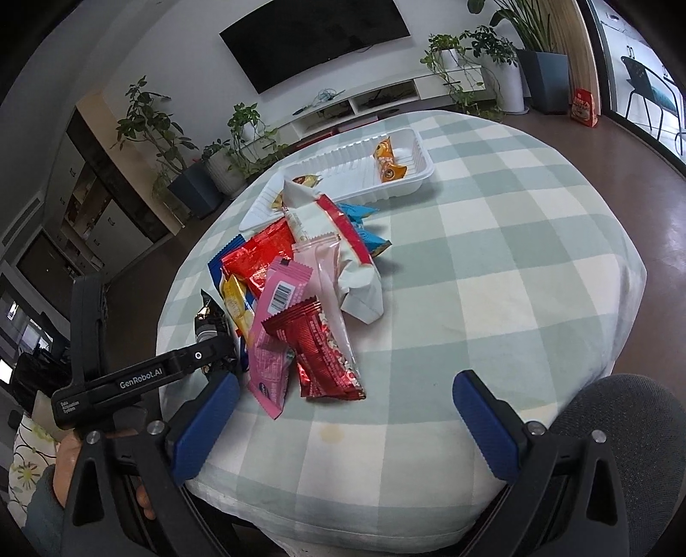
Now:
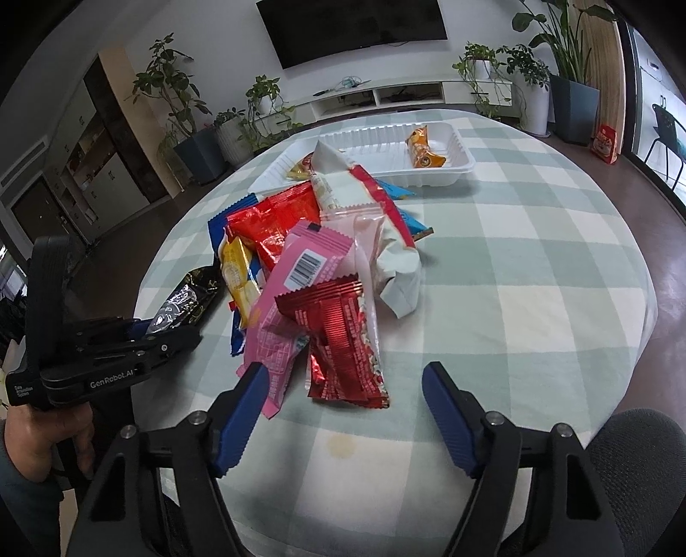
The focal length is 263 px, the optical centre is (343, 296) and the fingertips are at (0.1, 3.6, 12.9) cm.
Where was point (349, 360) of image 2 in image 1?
[321, 363]
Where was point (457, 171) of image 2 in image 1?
[417, 179]
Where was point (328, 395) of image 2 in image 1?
[313, 393]
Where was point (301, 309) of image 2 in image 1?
[280, 329]
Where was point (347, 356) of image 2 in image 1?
[318, 360]
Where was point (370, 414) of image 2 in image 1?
[351, 405]
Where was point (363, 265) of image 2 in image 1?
[328, 285]
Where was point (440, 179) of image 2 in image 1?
[404, 189]
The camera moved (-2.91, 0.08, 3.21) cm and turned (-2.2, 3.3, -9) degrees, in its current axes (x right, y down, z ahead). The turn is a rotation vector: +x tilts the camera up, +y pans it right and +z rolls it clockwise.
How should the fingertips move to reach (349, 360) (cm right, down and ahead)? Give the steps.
Match in image 1: (321, 363)
Lens distortion: small
With the camera's turn undone = (321, 363) rotated by (2.2, -3.3, 9) degrees = (297, 347)
Parallax in x = 297 − 349 = -52 px
Pixels from centre = 297 − 343 = -46 px
Depth = (focal length × move right − pixels from centre × move ahead) ÷ parallax = (263 × (-2.91) − (-46) × 3.21) ÷ (-52) = (-765.33 − (-147.66)) ÷ (-52) = -617.67 ÷ (-52) = 11.9 cm
Right of the camera = (x − centre x) × depth ÷ focal length = (349 − 343) × 11.9 ÷ 263 = 0.3 cm
Down from the camera = (y − centre y) × depth ÷ focal length = (360 − 296) × 11.9 ÷ 263 = 2.9 cm
From the fingertips = (right, down, depth) − fingertips = (0.3, 2.9, 11.9) − (0.1, 3.6, 12.9) = (0.2, -0.7, -1.0) cm
Would the fingertips close on that exact spot? yes
